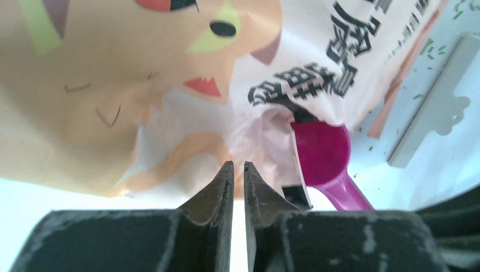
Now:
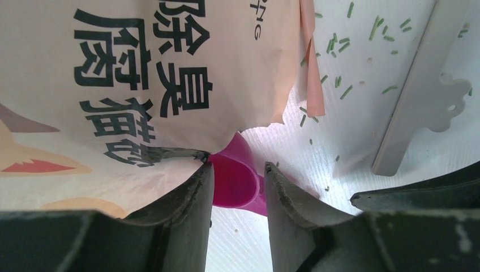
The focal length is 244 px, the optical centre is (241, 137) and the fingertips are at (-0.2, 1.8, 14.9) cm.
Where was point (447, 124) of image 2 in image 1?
[449, 129]
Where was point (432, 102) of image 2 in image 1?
[443, 111]
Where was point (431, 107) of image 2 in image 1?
[442, 114]
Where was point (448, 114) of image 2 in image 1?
[452, 122]
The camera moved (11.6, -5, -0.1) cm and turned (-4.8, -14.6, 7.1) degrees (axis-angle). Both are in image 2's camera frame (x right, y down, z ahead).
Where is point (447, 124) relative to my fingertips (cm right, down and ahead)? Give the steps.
Same point in image 1: (449, 129)
Lens distortion: small
Corrected for the turn = (449, 129) rotated by (4.8, 14.6, -7.1) degrees = (589, 63)
Disparity in x = 589 - 447 = 142 px
Pixels from centre = 589 - 241 = 348 px
Depth = (focal length · move right - pixels from centre · move ahead) / disparity = (244 · 11.6 - 348 · (-0.1)) / 142 = (2830.4 - (-34.8)) / 142 = 2865.2 / 142 = 20.2 cm
Right of the camera ≈ 17.3 cm
Down from the camera ≈ -1.1 cm
Offset = (right, down, depth) - fingertips = (17.3, -1.1, 20.2) - (-0.2, 1.8, 14.9) = (17.5, -2.9, 5.3) cm
Between the fingers? no
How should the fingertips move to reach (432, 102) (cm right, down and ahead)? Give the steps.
Same point in image 1: (443, 111)
Lens distortion: small
Corrected for the turn = (443, 111) rotated by (4.8, 14.6, -7.1) degrees = (577, 40)
Disparity in x = 577 - 432 = 145 px
Pixels from centre = 577 - 241 = 336 px
Depth = (focal length · move right - pixels from centre · move ahead) / disparity = (244 · 11.6 - 336 · (-0.1)) / 145 = (2830.4 - (-33.6)) / 145 = 2864 / 145 = 19.8 cm
Right of the camera ≈ 15.7 cm
Down from the camera ≈ -2.8 cm
Offset = (right, down, depth) - fingertips = (15.7, -2.8, 19.8) - (-0.2, 1.8, 14.9) = (15.9, -4.6, 4.9) cm
Between the fingers? no
